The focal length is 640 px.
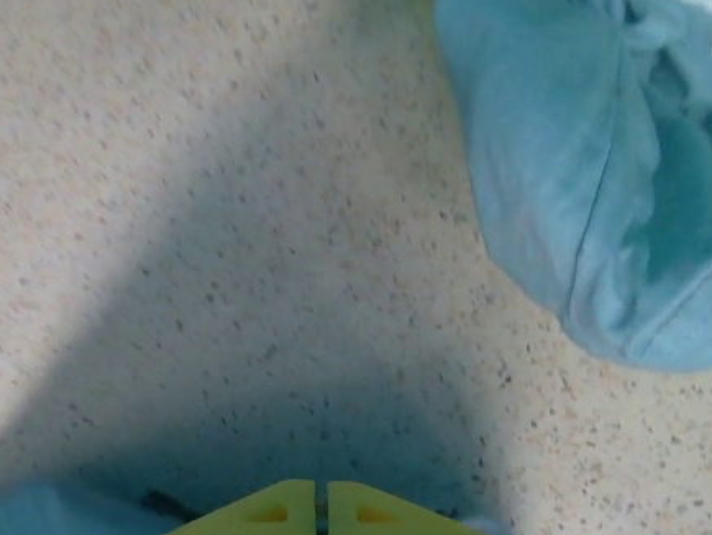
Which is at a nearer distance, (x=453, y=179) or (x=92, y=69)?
(x=453, y=179)

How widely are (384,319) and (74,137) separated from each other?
0.594 feet

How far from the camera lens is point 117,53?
1.023 ft

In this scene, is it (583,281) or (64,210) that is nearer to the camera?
(583,281)

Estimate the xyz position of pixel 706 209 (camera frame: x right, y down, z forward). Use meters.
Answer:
(0.087, -0.015, 0.165)

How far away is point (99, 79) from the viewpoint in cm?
31.3

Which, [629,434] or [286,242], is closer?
[629,434]

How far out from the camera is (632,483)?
0.254 metres

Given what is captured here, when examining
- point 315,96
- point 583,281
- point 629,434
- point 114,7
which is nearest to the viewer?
point 583,281

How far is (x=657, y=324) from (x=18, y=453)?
0.302 m

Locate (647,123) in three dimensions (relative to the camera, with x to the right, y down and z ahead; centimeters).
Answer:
(8.0, -4.0, 18.2)

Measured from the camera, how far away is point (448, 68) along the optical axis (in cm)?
17.5

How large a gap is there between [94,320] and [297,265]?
10.8 cm

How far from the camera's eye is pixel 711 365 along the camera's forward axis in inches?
6.44

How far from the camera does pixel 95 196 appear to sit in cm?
31.1

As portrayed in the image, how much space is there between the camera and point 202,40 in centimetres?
30.2

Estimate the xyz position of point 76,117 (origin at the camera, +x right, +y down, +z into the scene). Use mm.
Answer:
(-141, -76, 316)

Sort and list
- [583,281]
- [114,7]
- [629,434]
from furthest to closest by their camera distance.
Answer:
[114,7] → [629,434] → [583,281]

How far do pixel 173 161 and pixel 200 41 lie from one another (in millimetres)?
58

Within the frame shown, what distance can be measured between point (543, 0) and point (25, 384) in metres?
0.291

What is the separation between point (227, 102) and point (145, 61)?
0.164 feet

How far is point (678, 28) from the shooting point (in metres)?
0.218

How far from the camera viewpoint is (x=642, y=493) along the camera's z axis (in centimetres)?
25.3
